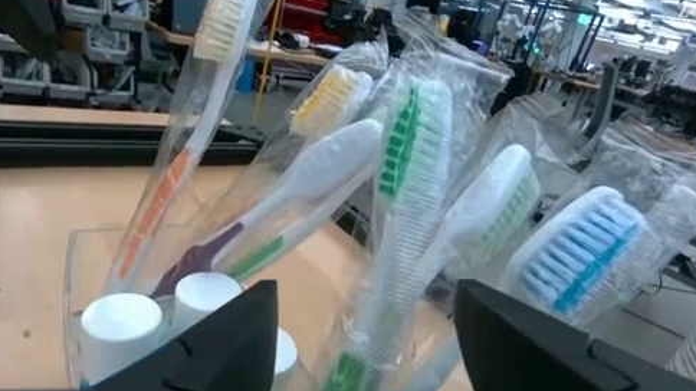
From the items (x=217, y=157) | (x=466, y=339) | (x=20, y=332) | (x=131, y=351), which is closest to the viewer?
(x=466, y=339)

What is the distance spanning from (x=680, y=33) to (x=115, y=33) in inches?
176.24

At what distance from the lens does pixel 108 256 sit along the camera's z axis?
0.996 feet

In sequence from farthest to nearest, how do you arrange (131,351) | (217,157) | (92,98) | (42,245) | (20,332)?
(92,98) → (217,157) → (42,245) → (20,332) → (131,351)

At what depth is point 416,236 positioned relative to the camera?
0.108 metres

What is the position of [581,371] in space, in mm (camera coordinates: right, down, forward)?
(32, 24, 64)

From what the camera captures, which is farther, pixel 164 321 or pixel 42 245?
pixel 42 245

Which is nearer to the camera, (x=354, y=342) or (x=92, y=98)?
(x=354, y=342)

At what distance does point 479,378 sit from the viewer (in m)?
0.092

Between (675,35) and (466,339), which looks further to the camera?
(675,35)

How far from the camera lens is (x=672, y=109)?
2.510 m

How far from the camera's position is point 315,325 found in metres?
0.301

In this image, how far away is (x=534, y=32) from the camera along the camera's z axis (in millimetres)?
4947

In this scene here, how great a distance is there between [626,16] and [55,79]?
4749mm

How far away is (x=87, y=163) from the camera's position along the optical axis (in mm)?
428

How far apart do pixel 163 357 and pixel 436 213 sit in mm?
68

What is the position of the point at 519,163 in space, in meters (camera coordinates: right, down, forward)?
(0.042, -0.008, 0.118)

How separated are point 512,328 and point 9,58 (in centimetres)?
209.3

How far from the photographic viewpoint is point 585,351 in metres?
0.070

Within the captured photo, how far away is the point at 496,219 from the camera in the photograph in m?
0.111

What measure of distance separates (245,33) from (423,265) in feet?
0.373

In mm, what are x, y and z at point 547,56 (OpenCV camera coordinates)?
(2035, -1421, 4956)

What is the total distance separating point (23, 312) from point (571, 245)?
0.899ft
